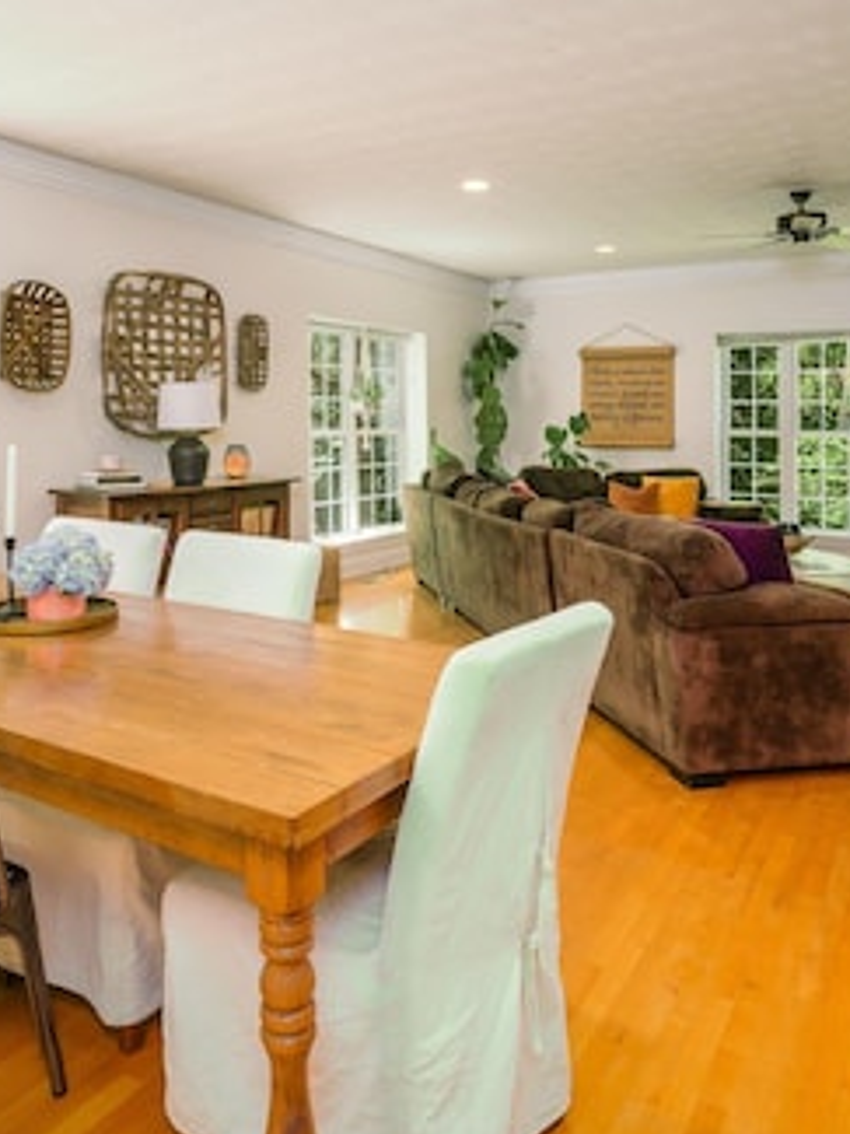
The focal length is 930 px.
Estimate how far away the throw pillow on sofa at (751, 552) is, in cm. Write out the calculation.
Opposite edges: (700, 527), (781, 527)
Real size ≈ 29.8 cm
Size in pixels = 781 − 700 = 81 px
Distance = focal length × real size ÷ size in pixels = 930 × 29.8 ÷ 81 = 342.1 cm
